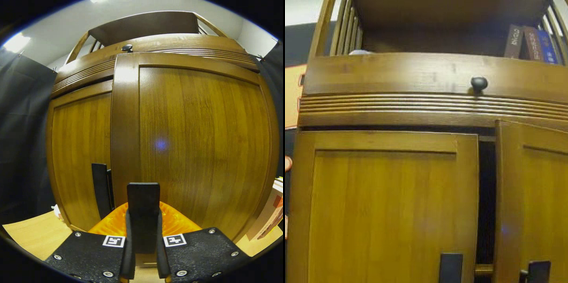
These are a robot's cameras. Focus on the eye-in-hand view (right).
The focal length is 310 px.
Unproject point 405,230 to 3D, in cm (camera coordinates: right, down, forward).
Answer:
(-2.8, 14.1, 40.3)

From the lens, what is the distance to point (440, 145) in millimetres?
441

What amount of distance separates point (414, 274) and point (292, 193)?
0.741 ft

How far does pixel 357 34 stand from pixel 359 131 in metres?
0.57

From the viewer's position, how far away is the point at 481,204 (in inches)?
16.80

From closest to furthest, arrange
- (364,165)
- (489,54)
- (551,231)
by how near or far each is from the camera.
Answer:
(551,231) → (364,165) → (489,54)

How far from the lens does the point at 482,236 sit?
1.357ft

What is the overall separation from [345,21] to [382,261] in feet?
2.23

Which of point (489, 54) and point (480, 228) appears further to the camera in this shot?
point (489, 54)

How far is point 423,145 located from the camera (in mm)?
440

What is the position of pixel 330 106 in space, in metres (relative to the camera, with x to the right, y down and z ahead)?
(-0.151, -0.068, 0.463)

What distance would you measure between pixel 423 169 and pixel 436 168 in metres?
0.02

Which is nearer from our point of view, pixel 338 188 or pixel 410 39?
pixel 338 188

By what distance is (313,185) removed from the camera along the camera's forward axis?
415 mm

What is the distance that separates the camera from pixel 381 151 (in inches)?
17.19

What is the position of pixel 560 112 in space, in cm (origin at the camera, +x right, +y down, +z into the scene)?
(22.2, -6.3, 46.4)

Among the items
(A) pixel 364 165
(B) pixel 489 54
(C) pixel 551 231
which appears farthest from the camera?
(B) pixel 489 54

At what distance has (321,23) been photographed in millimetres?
564

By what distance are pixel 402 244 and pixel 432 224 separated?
53 mm

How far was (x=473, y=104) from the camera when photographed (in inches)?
18.34

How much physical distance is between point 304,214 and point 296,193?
0.04 m

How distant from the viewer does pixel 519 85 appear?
48.1 centimetres

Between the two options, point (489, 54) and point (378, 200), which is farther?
point (489, 54)
